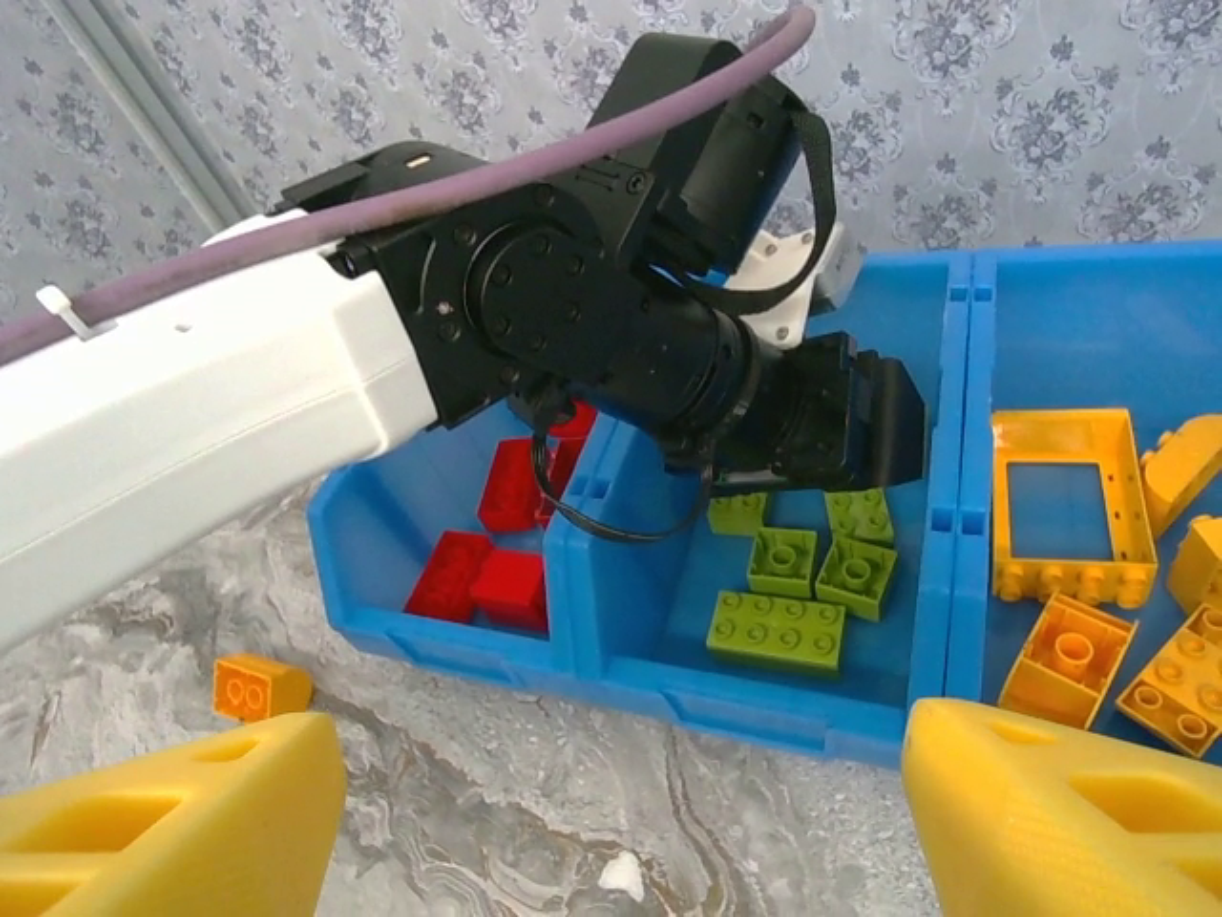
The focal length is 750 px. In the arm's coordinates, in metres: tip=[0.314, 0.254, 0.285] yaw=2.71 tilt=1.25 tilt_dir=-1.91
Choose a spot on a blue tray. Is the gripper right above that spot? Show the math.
Blue tray: pixel (755, 698)
Spot straight below the gripper: below the picture
Error right in the picture ≈ -0.001 m
Error up in the picture ≈ 0.109 m
Picture right, in the arm's axes = (cos(yaw), sin(yaw)) = (cos(2.71), sin(2.71)) = (-0.908, 0.418)
Picture up, in the arm's axes = (-sin(yaw), cos(yaw)) = (-0.418, -0.908)
Move = error right × picture right + error up × picture up = -0.001 × (-0.908, 0.418) + 0.109 × (-0.418, -0.908) = (-0.045, -0.099) m
New position = tip + move = (0.314, 0.254) + (-0.045, -0.099) = (0.269, 0.155) m
Distance to move = √((-0.045)² + (-0.099)²) = 0.109 m
Lined up (within 0.02 m)? 0.109 ≥ 0.02, so no
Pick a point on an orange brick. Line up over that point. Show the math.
Orange brick: pixel (260, 684)
Spot straight below the gripper: below the picture
Error right in the picture ≈ -0.277 m
Error up in the picture ≈ 0.173 m
Picture right, in the arm's axes = (cos(yaw), sin(yaw)) = (cos(2.71), sin(2.71)) = (-0.908, 0.418)
Picture up, in the arm's axes = (-sin(yaw), cos(yaw)) = (-0.418, -0.908)
Move = error right × picture right + error up × picture up = -0.277 × (-0.908, 0.418) + 0.173 × (-0.418, -0.908) = (0.179, -0.273) m
New position = tip + move = (0.314, 0.254) + (0.179, -0.273) = (0.493, -0.019) m
Distance to move = √(0.179² + (-0.273)²) = 0.326 m
Lined up to begin with (within 0.02 m)? 0.326 ≥ 0.02, so no
